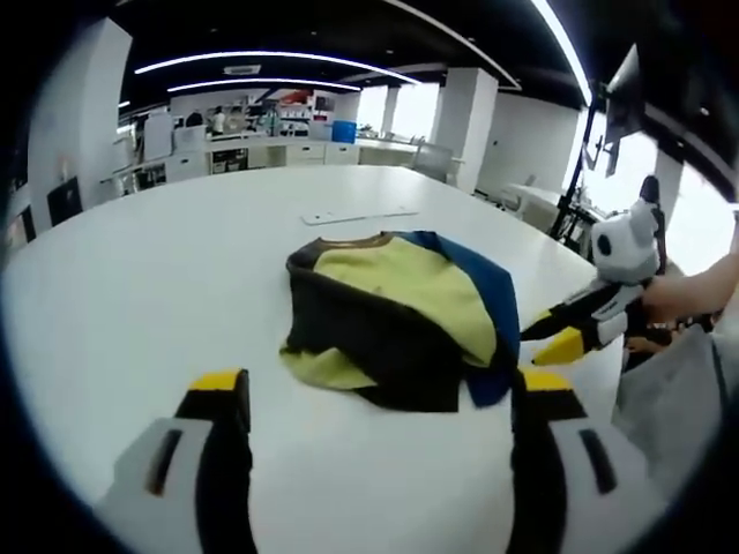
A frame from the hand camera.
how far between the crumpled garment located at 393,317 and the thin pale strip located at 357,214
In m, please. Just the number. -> 0.374
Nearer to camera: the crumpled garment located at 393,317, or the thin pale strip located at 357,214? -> crumpled garment
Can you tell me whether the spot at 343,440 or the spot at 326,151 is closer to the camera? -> spot at 343,440
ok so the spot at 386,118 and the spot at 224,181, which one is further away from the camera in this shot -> spot at 386,118
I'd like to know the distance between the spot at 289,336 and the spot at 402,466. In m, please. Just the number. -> 0.150
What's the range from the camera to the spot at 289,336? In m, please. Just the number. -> 0.211
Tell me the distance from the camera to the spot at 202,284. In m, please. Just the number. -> 0.262
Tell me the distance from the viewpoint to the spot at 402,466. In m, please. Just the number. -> 0.141
